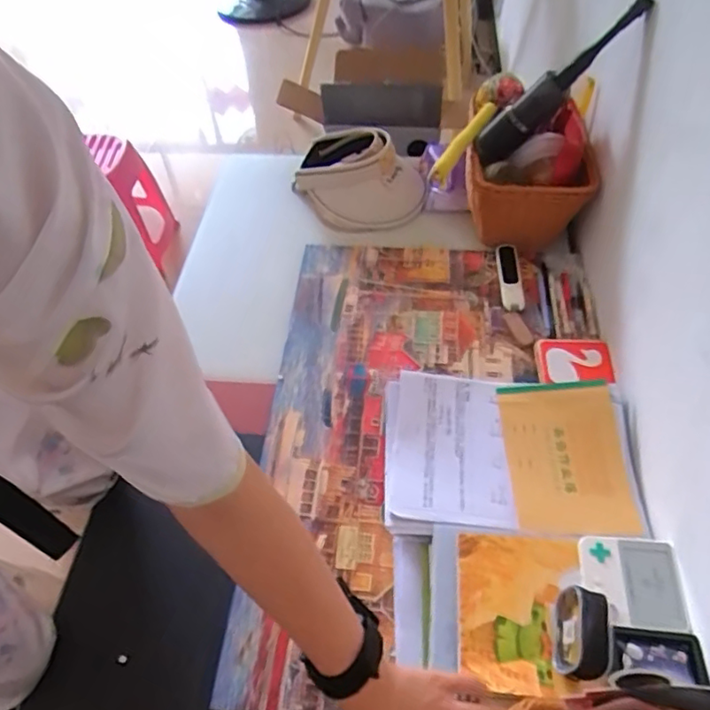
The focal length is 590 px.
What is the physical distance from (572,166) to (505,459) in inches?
20.34

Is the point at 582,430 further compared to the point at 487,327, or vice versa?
the point at 487,327

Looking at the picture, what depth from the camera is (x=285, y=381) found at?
0.907 meters

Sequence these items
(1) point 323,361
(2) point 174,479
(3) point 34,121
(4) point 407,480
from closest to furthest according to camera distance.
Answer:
1. (3) point 34,121
2. (2) point 174,479
3. (4) point 407,480
4. (1) point 323,361

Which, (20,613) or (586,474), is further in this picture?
(586,474)

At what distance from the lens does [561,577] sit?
0.655 metres

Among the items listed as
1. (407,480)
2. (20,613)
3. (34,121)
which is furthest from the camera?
(407,480)

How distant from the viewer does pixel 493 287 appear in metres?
1.009

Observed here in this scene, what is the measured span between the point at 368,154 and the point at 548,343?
47.8cm

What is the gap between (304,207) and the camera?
1132 mm

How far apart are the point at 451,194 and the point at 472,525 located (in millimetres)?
632

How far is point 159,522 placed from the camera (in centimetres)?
83.3

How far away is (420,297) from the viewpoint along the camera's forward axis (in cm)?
100.1

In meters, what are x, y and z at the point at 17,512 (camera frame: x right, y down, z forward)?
(-0.295, 0.137, 0.519)

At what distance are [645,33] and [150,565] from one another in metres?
1.016

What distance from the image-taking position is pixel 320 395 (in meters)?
0.887

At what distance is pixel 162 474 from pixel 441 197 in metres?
0.880

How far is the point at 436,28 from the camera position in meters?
1.599

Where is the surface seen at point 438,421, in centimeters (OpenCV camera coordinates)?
(11.4, 9.1, 81.2)

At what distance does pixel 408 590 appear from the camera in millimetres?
715

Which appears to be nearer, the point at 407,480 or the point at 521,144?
the point at 407,480

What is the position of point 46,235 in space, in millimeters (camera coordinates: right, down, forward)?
(-113, -44, 217)

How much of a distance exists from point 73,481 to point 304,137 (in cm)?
145.7
